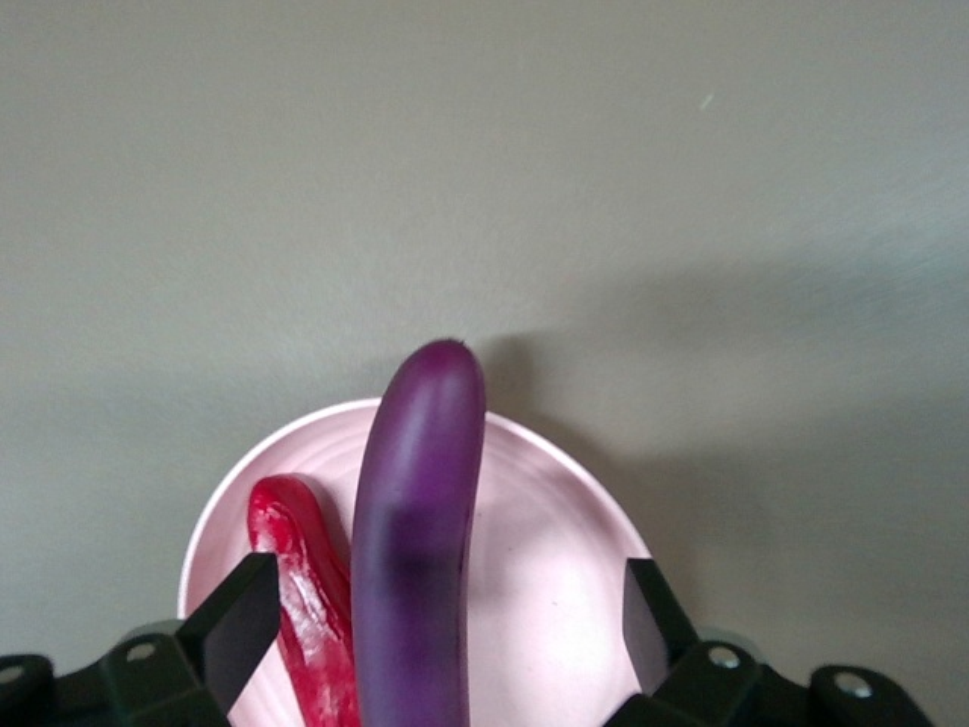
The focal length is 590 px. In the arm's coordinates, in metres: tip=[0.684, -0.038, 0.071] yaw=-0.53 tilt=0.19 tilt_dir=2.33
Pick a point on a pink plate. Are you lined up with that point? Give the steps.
Pink plate: at (560, 561)
Spot straight below the gripper: (465, 569)
Offset right in the image ≈ 0.026 m
Offset up in the image ≈ -0.016 m
Image right, in the arm's axes = (cos(yaw), sin(yaw)) = (cos(-0.53), sin(-0.53)) = (0.863, -0.506)
Image up, in the arm's axes = (-sin(yaw), cos(yaw)) = (0.506, 0.863)
Move = offset right · image right + offset up · image up = 0.026 · (0.863, -0.506) + (-0.016) · (0.506, 0.863) = (0.014, -0.027) m
Goal = tip + move = (0.684, -0.038) + (0.014, -0.027) = (0.698, -0.065) m
Distance to move = √(0.014² + (-0.027)²) = 0.030 m
Lined up (within 0.02 m)? 0.030 ≥ 0.02, so no
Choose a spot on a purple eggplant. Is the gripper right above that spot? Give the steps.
Purple eggplant: at (417, 529)
Spot straight below the gripper: (465, 569)
Offset right in the image ≈ -0.011 m
Offset up in the image ≈ 0.017 m
Image right, in the arm's axes = (cos(yaw), sin(yaw)) = (cos(-0.53), sin(-0.53)) = (0.863, -0.506)
Image up, in the arm's axes = (-sin(yaw), cos(yaw)) = (0.506, 0.863)
Move = offset right · image right + offset up · image up = -0.011 · (0.863, -0.506) + 0.017 · (0.506, 0.863) = (-0.001, 0.020) m
Goal = tip + move = (0.684, -0.038) + (-0.001, 0.020) = (0.683, -0.018) m
Distance to move = √((-0.001)² + 0.020²) = 0.02002 m
Lined up (within 0.02 m)? 0.02002 ≥ 0.02, so no
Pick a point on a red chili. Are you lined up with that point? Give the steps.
Red chili: at (303, 597)
Spot straight below the gripper: (465, 569)
Offset right in the image ≈ -0.069 m
Offset up in the image ≈ -0.024 m
Image right, in the arm's axes = (cos(yaw), sin(yaw)) = (cos(-0.53), sin(-0.53)) = (0.863, -0.506)
Image up, in the arm's axes = (-sin(yaw), cos(yaw)) = (0.506, 0.863)
Move = offset right · image right + offset up · image up = -0.069 · (0.863, -0.506) + (-0.024) · (0.506, 0.863) = (-0.072, 0.014) m
Goal = tip + move = (0.684, -0.038) + (-0.072, 0.014) = (0.612, -0.024) m
Distance to move = √((-0.072)² + 0.014²) = 0.073 m
Lined up (within 0.02 m)? 0.073 ≥ 0.02, so no
